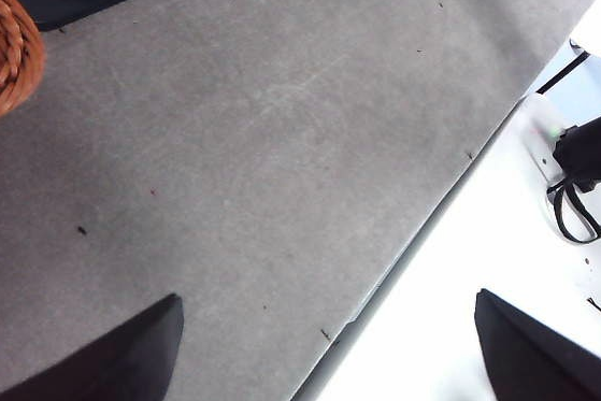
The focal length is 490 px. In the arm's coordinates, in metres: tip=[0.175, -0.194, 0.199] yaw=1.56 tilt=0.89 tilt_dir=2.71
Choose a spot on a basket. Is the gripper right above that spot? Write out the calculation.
Basket: at (11, 44)
Spot straight below the gripper: (185, 364)
Offset right in the image ≈ -0.106 m
Offset up in the image ≈ 0.125 m
Image right, in the arm's axes = (cos(yaw), sin(yaw)) = (cos(1.56), sin(1.56)) = (0.011, 1.000)
Image up, in the arm's axes = (-sin(yaw), cos(yaw)) = (-1.000, 0.011)
Move = offset right × image right + offset up × image up = -0.106 × (0.011, 1.000) + 0.125 × (-1.000, 0.011) = (-0.126, -0.105) m
New position = tip + move = (0.175, -0.194) + (-0.126, -0.105) = (0.049, -0.299) m
Distance to move = √((-0.126)² + (-0.105)²) = 0.164 m
Lined up (within 0.02 m)? 0.164 ≥ 0.02, so no
